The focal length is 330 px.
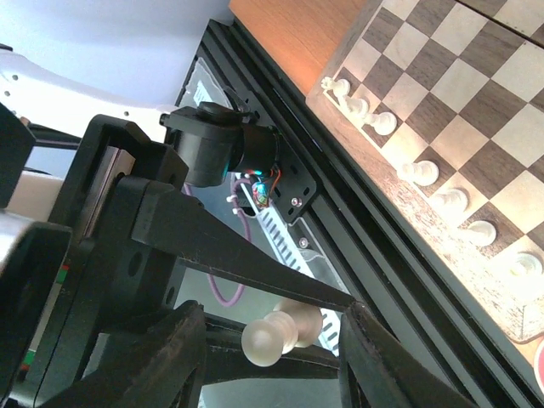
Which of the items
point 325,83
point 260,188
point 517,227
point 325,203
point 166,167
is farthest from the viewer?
point 260,188

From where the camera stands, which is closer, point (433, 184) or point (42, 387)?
point (42, 387)

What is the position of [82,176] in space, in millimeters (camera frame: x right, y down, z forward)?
(-59, -8, 103)

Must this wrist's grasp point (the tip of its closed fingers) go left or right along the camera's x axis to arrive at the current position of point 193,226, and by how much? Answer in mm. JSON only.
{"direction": "left", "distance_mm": 25}

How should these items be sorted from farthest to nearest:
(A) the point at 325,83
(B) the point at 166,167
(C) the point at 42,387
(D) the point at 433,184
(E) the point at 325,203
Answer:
(E) the point at 325,203 > (A) the point at 325,83 > (D) the point at 433,184 > (B) the point at 166,167 > (C) the point at 42,387

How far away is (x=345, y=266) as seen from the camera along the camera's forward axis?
0.356 metres

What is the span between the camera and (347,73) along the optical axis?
0.324 meters

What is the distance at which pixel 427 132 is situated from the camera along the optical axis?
26.4cm

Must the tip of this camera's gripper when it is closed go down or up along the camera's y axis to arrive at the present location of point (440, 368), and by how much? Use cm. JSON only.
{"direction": "down", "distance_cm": 10.6}

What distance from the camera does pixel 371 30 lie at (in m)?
0.304

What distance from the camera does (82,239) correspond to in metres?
0.102

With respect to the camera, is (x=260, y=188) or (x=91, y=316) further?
(x=260, y=188)

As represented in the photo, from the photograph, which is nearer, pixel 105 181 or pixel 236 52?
pixel 105 181

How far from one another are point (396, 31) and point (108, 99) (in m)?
0.280

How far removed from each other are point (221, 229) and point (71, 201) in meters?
0.046

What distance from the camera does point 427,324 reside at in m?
0.289

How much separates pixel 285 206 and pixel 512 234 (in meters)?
0.245

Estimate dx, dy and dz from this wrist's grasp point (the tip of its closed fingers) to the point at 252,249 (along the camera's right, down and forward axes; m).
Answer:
(-0.007, -0.019, 0.010)

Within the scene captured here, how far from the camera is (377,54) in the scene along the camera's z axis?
299mm

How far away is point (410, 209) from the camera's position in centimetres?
27.5

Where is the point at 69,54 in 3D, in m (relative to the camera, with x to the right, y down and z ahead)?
(-0.331, -0.242, 0.537)

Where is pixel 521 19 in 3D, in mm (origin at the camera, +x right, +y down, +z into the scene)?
(164, -121, 218)

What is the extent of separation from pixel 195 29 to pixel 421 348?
596 mm

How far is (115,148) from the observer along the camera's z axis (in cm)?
11.0

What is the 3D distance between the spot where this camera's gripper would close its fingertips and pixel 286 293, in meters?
0.015

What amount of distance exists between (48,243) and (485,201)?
0.843 feet

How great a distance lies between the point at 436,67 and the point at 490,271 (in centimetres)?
15.9
